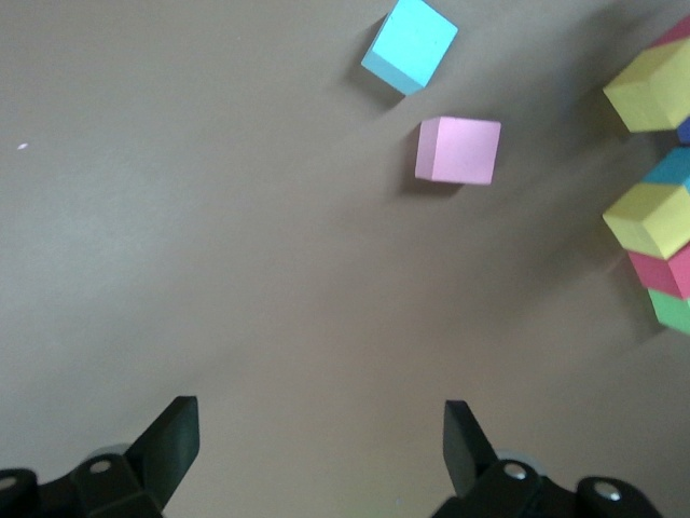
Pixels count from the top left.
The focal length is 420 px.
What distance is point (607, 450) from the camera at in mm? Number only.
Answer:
609
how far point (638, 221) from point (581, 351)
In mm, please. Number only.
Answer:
192
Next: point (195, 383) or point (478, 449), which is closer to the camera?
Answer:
point (478, 449)
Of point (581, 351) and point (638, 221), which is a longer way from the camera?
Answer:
point (581, 351)
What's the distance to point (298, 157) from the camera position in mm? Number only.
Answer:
446
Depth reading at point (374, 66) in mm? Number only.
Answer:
411
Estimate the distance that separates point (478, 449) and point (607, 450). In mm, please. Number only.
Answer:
642
